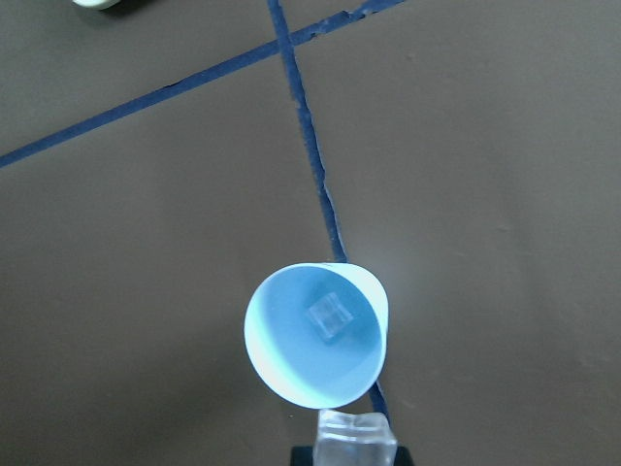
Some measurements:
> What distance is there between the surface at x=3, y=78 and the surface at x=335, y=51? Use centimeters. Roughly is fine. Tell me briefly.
About 31 cm.
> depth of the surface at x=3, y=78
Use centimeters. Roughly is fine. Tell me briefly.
Roughly 40 cm.
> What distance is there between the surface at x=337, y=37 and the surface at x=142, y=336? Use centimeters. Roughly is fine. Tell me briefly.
approx 28 cm
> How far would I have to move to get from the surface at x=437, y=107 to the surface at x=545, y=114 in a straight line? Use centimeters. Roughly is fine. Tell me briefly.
Estimated: 6 cm.
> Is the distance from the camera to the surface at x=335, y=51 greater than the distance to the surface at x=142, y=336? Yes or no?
no
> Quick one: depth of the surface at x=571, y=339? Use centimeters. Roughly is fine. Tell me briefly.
The camera is 27 cm from the surface at x=571, y=339.
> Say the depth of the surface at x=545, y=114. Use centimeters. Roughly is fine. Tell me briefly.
Estimated at 27 cm.
